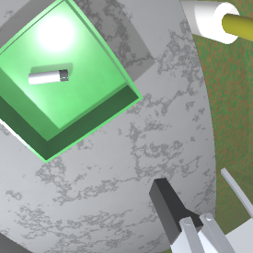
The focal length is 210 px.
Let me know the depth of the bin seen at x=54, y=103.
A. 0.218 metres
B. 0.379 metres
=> B
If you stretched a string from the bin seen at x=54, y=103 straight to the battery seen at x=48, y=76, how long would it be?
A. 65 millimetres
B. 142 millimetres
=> A
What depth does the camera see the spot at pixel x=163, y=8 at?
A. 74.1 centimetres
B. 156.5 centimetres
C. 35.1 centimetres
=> C
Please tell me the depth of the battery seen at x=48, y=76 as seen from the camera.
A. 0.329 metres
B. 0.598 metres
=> A
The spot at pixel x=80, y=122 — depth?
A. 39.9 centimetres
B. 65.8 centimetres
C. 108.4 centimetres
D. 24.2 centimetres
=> A
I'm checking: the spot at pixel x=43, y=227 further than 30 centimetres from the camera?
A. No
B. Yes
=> B
